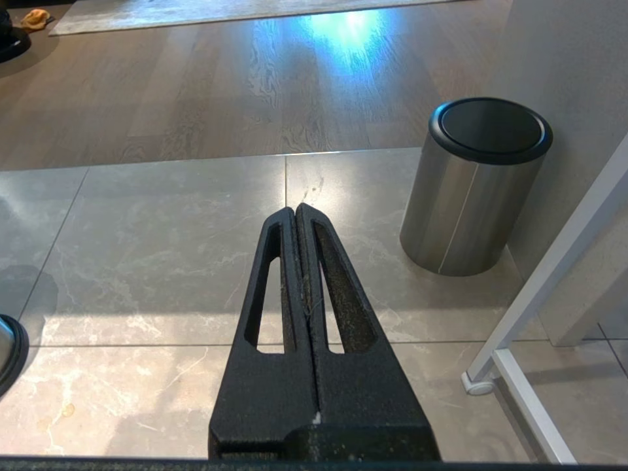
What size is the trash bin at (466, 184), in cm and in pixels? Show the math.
Real size: about 35.6 cm
Edges: (428, 269), (505, 100)
Apparent size = sqrt((505 - 428)^2 + (269 - 100)^2) = 186 px
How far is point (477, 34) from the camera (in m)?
1.550
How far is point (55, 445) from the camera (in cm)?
73.6
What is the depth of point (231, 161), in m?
1.191
